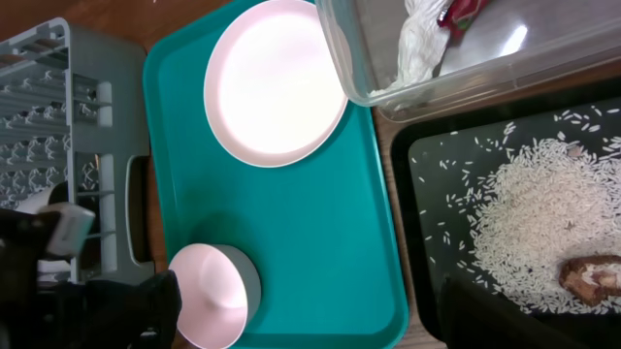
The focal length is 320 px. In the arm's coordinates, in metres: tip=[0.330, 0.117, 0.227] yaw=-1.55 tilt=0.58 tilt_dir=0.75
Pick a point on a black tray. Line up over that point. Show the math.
Black tray: pixel (585, 95)
Where the gripper would land: (402, 208)
Error right in the picture ≈ 0.139 m
Error up in the picture ≈ 0.098 m
Picture right, in the arm's axes = (cos(yaw), sin(yaw)) = (cos(-1.55), sin(-1.55)) = (0.021, -1.000)
Picture up, in the arm's axes = (-sin(yaw), cos(yaw)) = (1.000, 0.021)
Move = error right × picture right + error up × picture up = 0.139 × (0.021, -1.000) + 0.098 × (1.000, 0.021) = (0.101, -0.137) m
Goal = tip + move = (0.330, 0.117) + (0.101, -0.137) = (0.431, -0.020) m
Distance to move = √(0.101² + (-0.137)²) = 0.170 m
Lined up before moving (within 0.02 m)? 0.170 ≥ 0.02, so no
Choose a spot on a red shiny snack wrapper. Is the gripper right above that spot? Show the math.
Red shiny snack wrapper: pixel (460, 22)
Where the gripper would land: (402, 208)
Error right in the picture ≈ 0.048 m
Error up in the picture ≈ 0.164 m
Picture right, in the arm's axes = (cos(yaw), sin(yaw)) = (cos(-1.55), sin(-1.55)) = (0.021, -1.000)
Picture up, in the arm's axes = (-sin(yaw), cos(yaw)) = (1.000, 0.021)
Move = error right × picture right + error up × picture up = 0.048 × (0.021, -1.000) + 0.164 × (1.000, 0.021) = (0.165, -0.045) m
Goal = tip + move = (0.330, 0.117) + (0.165, -0.045) = (0.495, 0.072) m
Distance to move = √(0.165² + (-0.045)²) = 0.171 m
Lined up (within 0.02 m)? 0.171 ≥ 0.02, so no
